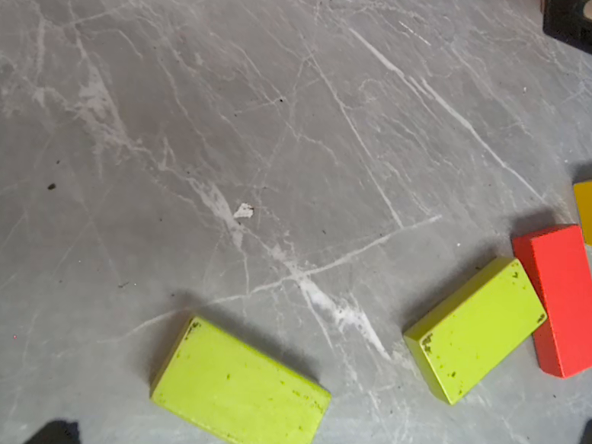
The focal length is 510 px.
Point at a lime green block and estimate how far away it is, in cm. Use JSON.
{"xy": [241, 394], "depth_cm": 18.6}
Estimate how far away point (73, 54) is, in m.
0.197
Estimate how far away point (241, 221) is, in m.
0.208
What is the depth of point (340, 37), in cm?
23.3
